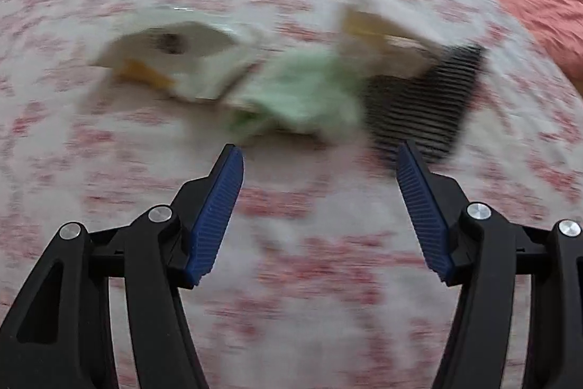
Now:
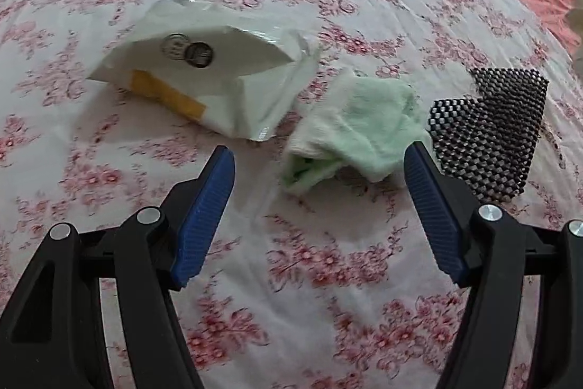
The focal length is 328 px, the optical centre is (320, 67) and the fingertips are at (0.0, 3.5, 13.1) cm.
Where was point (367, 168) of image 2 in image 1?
[288, 120]
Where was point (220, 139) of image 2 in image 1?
[189, 107]
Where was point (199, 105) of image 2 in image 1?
[172, 81]
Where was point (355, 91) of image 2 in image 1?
[289, 64]
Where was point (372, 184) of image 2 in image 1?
[303, 138]
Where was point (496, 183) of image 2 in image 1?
[426, 144]
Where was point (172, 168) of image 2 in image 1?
[154, 129]
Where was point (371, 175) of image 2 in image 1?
[293, 125]
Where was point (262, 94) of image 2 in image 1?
[220, 70]
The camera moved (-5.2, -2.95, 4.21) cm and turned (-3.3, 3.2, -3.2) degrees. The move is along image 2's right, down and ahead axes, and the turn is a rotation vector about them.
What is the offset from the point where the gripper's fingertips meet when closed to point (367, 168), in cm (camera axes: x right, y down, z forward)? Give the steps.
In image 1: (288, 120)
Lens distortion: small
Corrected for the turn = (288, 120) rotated by (3.3, -3.2, 3.2) degrees = (267, 99)
Disparity in x = 267 − 367 = -100 px
Pixels from centre = 267 − 320 = -53 px
Depth = (focal length × move right − pixels from centre × move ahead) / disparity = (328 × (-5.2) − (-53) × 4.21) / (-100) = (-1705.6 − (-223.13)) / (-100) = -1482.47 / (-100) = 14.8 cm
Right of the camera ≈ 2.2 cm
Down from the camera ≈ 4.8 cm
From the fingertips = (right, down, depth) − fingertips = (2.2, 4.8, 14.8) − (0.0, 3.5, 13.1) = (2.2, 1.3, 1.7) cm
Is that point where the fingertips would close? maybe
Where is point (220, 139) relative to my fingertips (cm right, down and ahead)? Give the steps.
In image 1: (189, 107)
Lens distortion: small
Corrected for the turn = (189, 107) rotated by (3.3, -3.2, 3.2) degrees = (166, 81)
Disparity in y = 81 − 139 = -58 px
Pixels from centre = 81 − 67 = 14 px
Depth = (focal length × move down − pixels from centre × move ahead) / disparity = (328 × (-2.95) − 14 × 4.21) / (-58) = (-967.6 − 58.94) / (-58) = -1026.54 / (-58) = 17.7 cm
Right of the camera ≈ -5.7 cm
Down from the camera ≈ 4.1 cm
From the fingertips = (right, down, depth) − fingertips = (-5.7, 4.1, 17.7) − (0.0, 3.5, 13.1) = (-5.7, 0.6, 4.6) cm
Is that point where the fingertips would close? no
